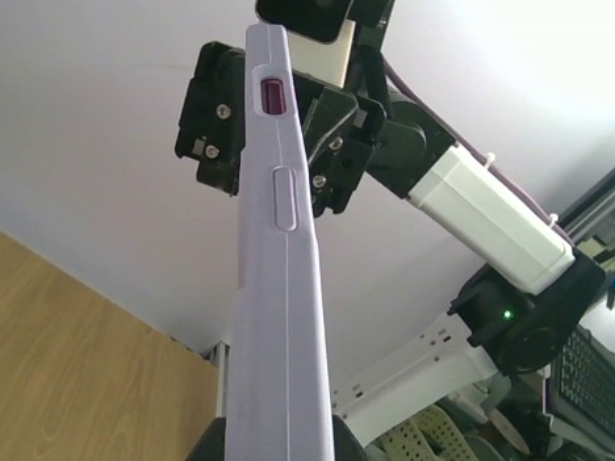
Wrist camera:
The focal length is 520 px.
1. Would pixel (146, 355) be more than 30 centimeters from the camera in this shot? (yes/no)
Yes
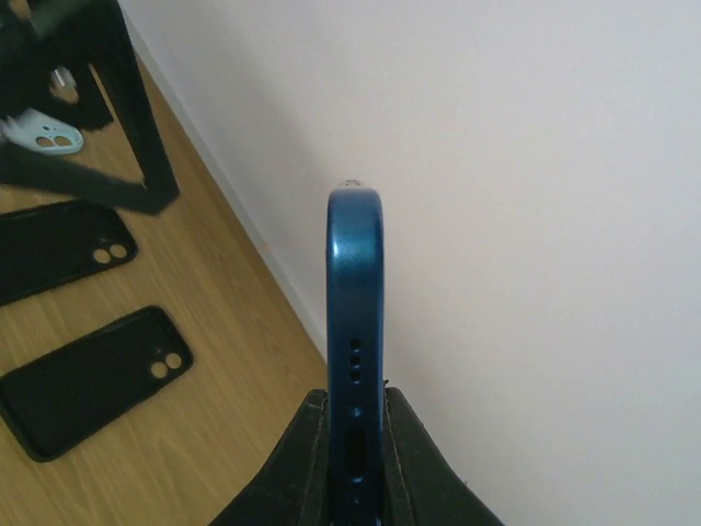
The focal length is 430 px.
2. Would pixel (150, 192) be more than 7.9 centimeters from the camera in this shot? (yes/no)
Yes
